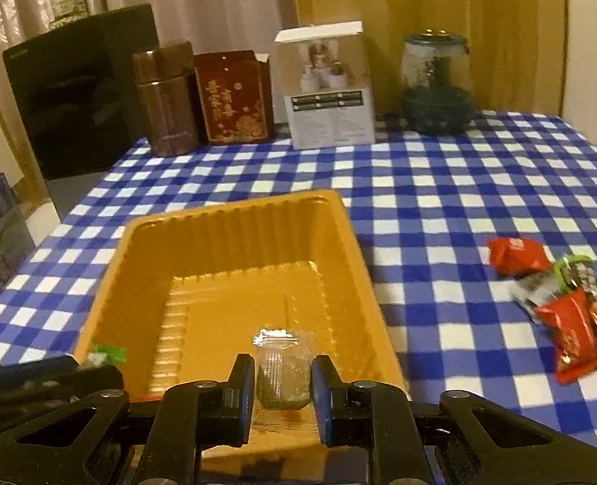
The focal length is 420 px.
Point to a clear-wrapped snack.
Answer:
[282,371]

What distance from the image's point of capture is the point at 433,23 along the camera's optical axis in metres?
0.665

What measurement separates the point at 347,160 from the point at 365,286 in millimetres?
364

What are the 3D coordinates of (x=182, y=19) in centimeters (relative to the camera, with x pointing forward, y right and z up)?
(145.6, -44.1, 87.2)

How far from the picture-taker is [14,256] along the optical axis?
0.887 metres

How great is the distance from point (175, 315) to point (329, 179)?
0.970ft

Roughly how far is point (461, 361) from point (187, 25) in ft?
5.235

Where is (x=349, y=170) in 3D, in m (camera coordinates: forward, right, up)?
(0.601, 0.072, 0.103)

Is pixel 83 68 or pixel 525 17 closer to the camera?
pixel 525 17

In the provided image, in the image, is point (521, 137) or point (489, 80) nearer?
point (521, 137)

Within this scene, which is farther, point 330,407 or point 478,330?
point 478,330

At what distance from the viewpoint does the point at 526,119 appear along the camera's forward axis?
70.7 centimetres

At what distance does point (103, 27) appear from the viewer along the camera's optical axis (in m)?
0.768

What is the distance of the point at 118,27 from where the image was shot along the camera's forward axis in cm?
83.2

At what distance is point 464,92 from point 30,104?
0.971 meters

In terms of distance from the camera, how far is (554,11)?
0.608 metres

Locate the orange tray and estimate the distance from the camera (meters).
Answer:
[227, 217], 0.416 meters

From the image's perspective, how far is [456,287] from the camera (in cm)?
37.3

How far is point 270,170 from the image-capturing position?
63.1 cm
